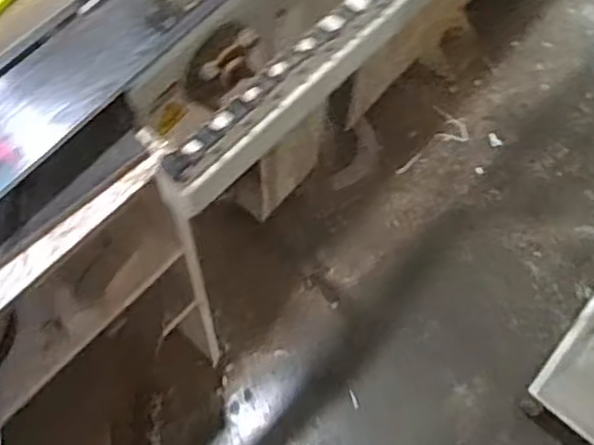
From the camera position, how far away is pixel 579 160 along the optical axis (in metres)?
1.812

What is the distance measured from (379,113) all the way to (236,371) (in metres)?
0.711

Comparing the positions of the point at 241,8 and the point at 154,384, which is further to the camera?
the point at 154,384

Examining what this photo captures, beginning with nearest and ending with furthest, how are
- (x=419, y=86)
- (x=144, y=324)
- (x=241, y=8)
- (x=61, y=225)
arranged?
(x=61, y=225) → (x=241, y=8) → (x=144, y=324) → (x=419, y=86)

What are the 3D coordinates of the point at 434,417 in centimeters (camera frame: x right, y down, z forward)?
(28.2, 39.9, 156.3)

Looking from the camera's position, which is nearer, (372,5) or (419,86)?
(372,5)

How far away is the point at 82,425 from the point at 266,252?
0.533 meters

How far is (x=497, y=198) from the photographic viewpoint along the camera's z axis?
5.876 feet

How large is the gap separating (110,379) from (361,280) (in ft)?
1.952

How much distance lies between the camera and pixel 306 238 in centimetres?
169.5

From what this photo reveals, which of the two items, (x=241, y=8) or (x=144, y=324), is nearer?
(x=241, y=8)

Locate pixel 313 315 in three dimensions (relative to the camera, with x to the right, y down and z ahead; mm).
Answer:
(33, 205, 1646)

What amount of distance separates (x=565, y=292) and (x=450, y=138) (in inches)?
18.01

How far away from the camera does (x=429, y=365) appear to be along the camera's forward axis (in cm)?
160.2

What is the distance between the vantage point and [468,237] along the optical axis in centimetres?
172.7

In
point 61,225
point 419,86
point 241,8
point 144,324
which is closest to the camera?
point 61,225

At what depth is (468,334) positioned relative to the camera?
1630 mm

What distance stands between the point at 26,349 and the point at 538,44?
1.561 metres

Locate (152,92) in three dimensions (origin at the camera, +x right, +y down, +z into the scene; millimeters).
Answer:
(-191, -172, 918)

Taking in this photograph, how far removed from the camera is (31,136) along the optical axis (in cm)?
83.0

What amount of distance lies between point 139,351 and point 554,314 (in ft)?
2.985

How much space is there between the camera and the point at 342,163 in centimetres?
175.0

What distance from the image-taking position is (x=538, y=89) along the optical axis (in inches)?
74.05
